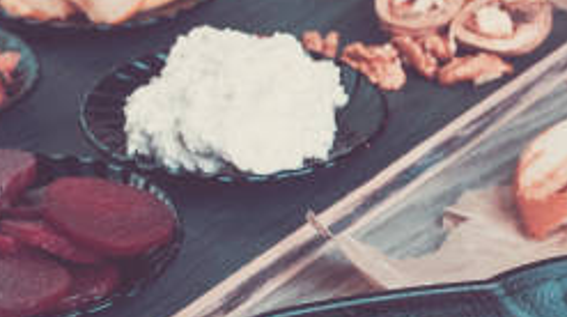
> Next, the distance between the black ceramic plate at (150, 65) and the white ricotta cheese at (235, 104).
Approximately 8.9 cm.
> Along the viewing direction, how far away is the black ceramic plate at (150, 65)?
The black ceramic plate at (150, 65) sits about 91.4 cm away.
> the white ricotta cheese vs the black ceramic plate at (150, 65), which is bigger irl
The black ceramic plate is the bigger object.
